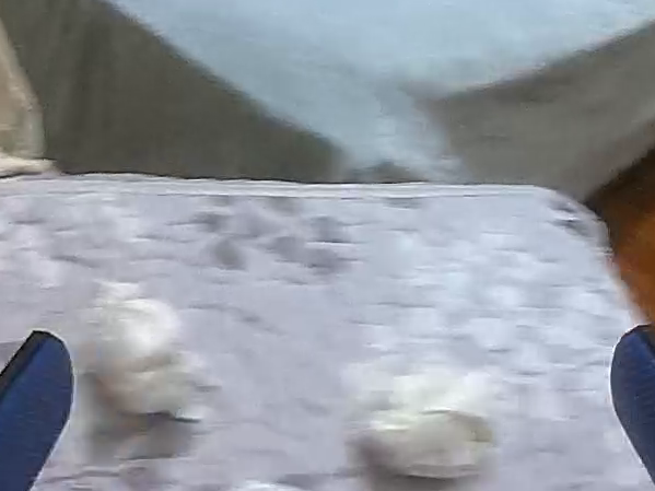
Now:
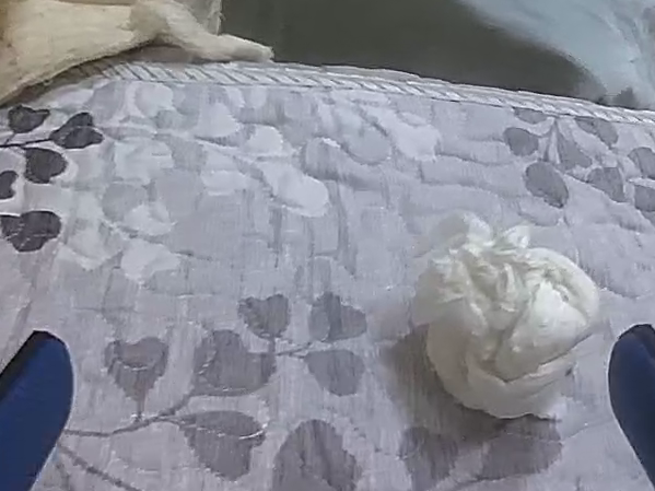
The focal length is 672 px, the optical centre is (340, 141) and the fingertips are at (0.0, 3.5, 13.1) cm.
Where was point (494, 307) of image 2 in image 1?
[109, 338]
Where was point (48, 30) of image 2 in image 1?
out of view
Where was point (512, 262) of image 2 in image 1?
[119, 309]
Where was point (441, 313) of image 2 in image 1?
[89, 347]
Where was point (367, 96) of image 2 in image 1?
[102, 197]
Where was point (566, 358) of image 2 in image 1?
[158, 374]
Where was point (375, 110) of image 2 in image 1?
[105, 208]
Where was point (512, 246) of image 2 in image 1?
[123, 298]
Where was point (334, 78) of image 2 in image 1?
[84, 183]
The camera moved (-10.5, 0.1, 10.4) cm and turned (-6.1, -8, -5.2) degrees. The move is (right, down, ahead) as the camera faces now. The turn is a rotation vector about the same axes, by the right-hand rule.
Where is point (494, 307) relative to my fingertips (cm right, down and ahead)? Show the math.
In image 1: (109, 338)
Lens distortion: too large to triangulate
Estimated depth ≈ 17.4 cm
Right of the camera ≈ 4.1 cm
Down from the camera ≈ 4.5 cm
From the fingertips = (right, down, depth) - fingertips = (4.1, 4.5, 17.4) - (0.0, 3.5, 13.1) = (4.1, 1.0, 4.3) cm
Is that point where the fingertips would close? no
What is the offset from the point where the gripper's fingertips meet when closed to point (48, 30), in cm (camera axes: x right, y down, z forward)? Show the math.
In image 1: out of view, so can't triangulate
Estimated depth ≈ 30.4 cm
Right of the camera ≈ -14.3 cm
Down from the camera ≈ -5.5 cm
From the fingertips = (right, down, depth) - fingertips = (-14.3, -5.5, 30.4) - (0.0, 3.5, 13.1) = (-14.3, -9.0, 17.3) cm
Is that point where the fingertips would close? no
